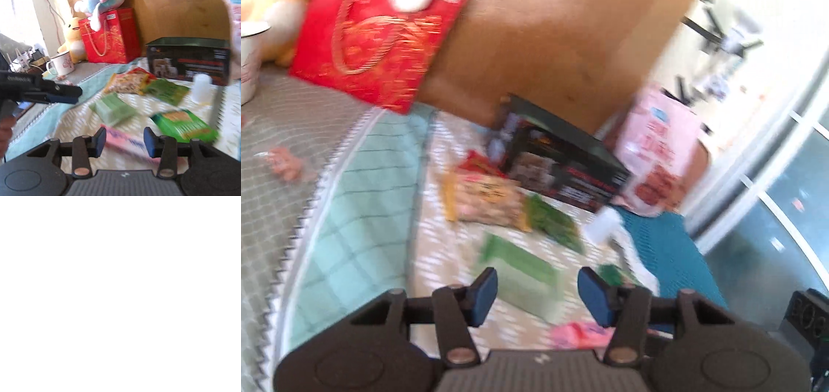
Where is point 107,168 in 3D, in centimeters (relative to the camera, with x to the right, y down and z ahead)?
(-1.8, 9.4, 17.4)

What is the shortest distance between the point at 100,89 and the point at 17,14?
1.07m

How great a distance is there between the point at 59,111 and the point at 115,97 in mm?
142

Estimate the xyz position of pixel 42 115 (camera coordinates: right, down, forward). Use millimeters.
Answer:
(-196, 45, 320)

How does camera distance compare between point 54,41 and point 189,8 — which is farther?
point 54,41

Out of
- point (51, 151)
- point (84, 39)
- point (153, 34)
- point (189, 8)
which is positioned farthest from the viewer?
point (84, 39)

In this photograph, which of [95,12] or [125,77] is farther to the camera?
[95,12]

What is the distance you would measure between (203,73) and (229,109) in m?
0.11

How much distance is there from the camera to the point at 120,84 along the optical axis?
32.3cm

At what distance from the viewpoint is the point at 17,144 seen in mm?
250

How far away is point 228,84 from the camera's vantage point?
249 millimetres

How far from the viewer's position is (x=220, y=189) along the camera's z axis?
0.04m

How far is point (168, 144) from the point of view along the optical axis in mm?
83

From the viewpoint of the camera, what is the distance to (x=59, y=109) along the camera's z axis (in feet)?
1.07

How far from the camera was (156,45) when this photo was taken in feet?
1.03

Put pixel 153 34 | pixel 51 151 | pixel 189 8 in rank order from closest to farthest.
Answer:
1. pixel 51 151
2. pixel 189 8
3. pixel 153 34

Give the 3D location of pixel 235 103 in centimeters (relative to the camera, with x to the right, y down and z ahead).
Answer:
(20.4, 1.1, 19.7)

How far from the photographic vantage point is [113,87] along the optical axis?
0.33 meters

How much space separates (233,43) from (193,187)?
0.35 m

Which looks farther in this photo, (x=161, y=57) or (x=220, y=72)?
(x=161, y=57)

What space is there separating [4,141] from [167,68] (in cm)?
36.2

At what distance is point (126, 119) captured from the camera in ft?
0.81

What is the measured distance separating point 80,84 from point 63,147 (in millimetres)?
329
